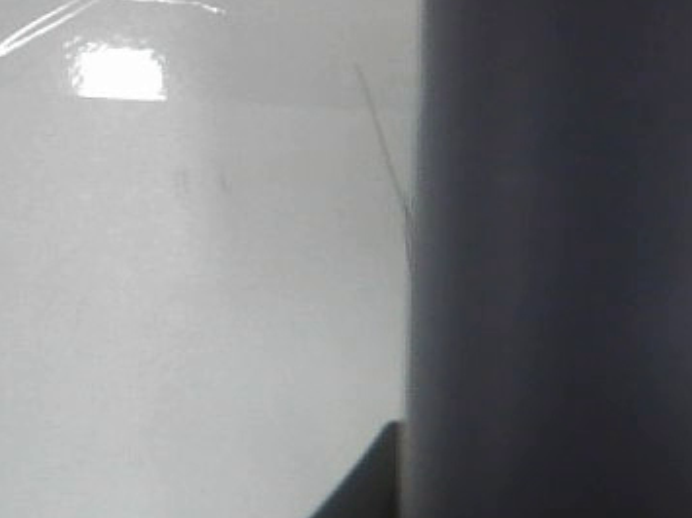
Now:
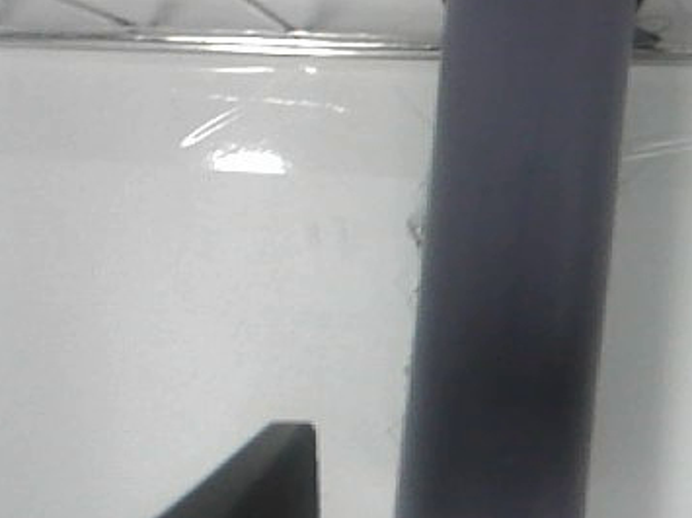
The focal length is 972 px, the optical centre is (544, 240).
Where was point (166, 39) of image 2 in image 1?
out of view
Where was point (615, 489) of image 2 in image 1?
hidden
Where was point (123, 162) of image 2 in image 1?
out of view
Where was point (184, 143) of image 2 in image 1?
out of view
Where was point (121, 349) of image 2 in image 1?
out of view
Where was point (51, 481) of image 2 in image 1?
out of view
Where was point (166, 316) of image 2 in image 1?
out of view
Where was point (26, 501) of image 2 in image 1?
out of view
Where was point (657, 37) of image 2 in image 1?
out of view
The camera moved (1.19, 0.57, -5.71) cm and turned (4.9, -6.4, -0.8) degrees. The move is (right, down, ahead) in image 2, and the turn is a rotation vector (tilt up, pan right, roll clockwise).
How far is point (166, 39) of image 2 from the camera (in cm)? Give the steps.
Same point in image 1: out of view, so can't triangulate
Depth ≈ 23.3 cm
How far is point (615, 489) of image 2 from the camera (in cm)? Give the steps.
Same point in image 1: hidden, so can't triangulate
Depth ≈ 25.1 cm
